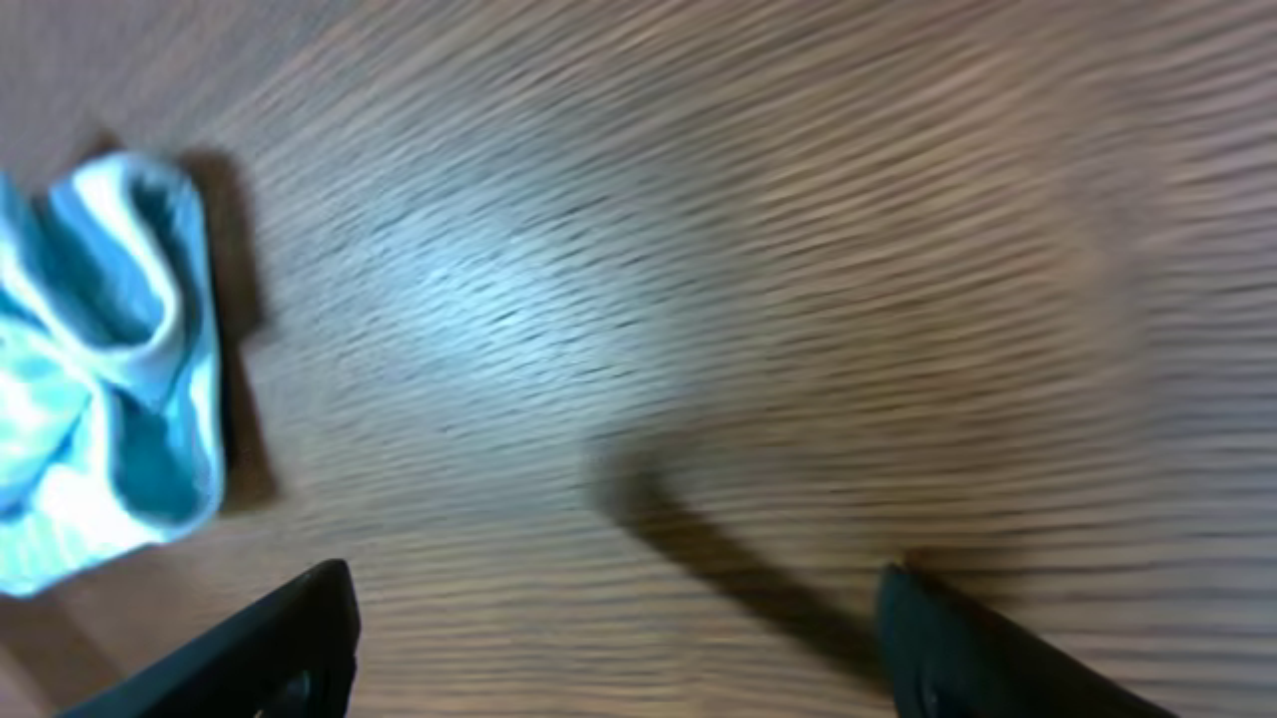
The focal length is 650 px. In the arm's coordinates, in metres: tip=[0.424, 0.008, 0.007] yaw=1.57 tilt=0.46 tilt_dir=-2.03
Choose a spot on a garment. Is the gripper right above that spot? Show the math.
Garment: at (112, 461)
Where the gripper would land: (677, 536)
Offset right in the image ≈ -0.138 m
Offset up in the image ≈ -0.005 m (as if seen from straight overhead; perspective puts the point's pixel above the landing spot)
Image right, in the arm's axes = (cos(yaw), sin(yaw)) = (cos(1.57), sin(1.57)) = (0.001, 1.000)
Image up, in the arm's axes = (-sin(yaw), cos(yaw)) = (-1.000, 0.001)
Move = offset right × image right + offset up × image up = -0.138 × (0.001, 1.000) + (-0.005) × (-1.000, 0.001) = (0.005, -0.138) m
New position = tip + move = (0.424, 0.008) + (0.005, -0.138) = (0.429, -0.130) m
Length of the move = √(0.005² + (-0.138)²) = 0.138 m
Lined up (within 0.02 m)? 0.138 ≥ 0.02, so no
